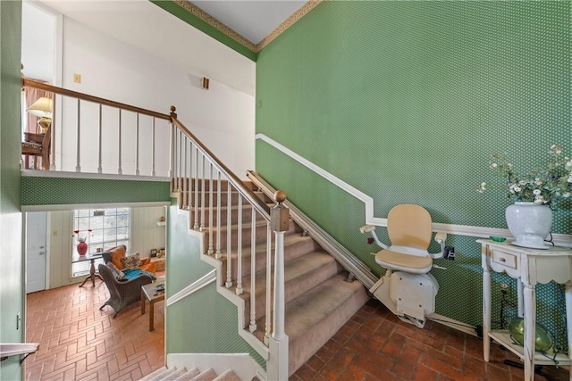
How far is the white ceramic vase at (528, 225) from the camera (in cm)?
139.6
